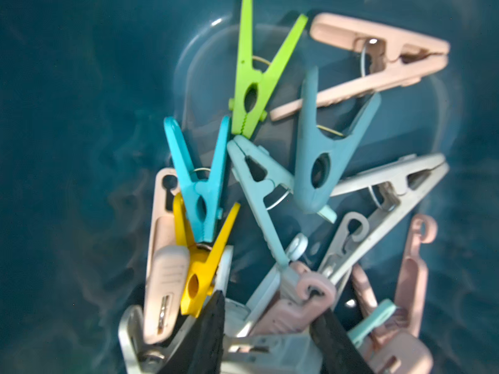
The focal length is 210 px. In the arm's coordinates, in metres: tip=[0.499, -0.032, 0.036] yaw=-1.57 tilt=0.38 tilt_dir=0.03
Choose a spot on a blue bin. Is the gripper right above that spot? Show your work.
Blue bin: at (84, 70)
Spot straight below the gripper: (267, 302)
Gap right in the picture ≈ -0.058 m
Gap up in the picture ≈ 0.085 m
Picture right, in the arm's axes = (cos(yaw), sin(yaw)) = (cos(-1.57), sin(-1.57)) = (0.001, -1.000)
Picture up, in the arm's axes = (-sin(yaw), cos(yaw)) = (1.000, 0.001)
Move = gap right * picture right + gap up * picture up = -0.058 * (0.001, -1.000) + 0.085 * (1.000, 0.001) = (0.085, 0.058) m
Target = tip + move = (0.499, -0.032) + (0.085, 0.058) = (0.584, 0.026) m
Length of the move = sqrt(0.085^2 + 0.058^2) = 0.103 m
Lined up (within 0.02 m)? 0.103 >= 0.02, so no
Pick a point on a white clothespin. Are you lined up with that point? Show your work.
White clothespin: at (408, 55)
Spot straight below the gripper: (267, 302)
Gap right in the picture ≈ 0.061 m
Gap up in the picture ≈ 0.104 m
Picture right, in the arm's axes = (cos(yaw), sin(yaw)) = (cos(-1.57), sin(-1.57)) = (0.001, -1.000)
Picture up, in the arm's axes = (-sin(yaw), cos(yaw)) = (1.000, 0.001)
Move = gap right * picture right + gap up * picture up = 0.061 * (0.001, -1.000) + 0.104 * (1.000, 0.001) = (0.104, -0.061) m
Target = tip + move = (0.499, -0.032) + (0.104, -0.061) = (0.603, -0.093) m
Length of the move = sqrt(0.104^2 + (-0.061)^2) = 0.121 m
Lined up (within 0.02 m)? 0.121 >= 0.02, so no
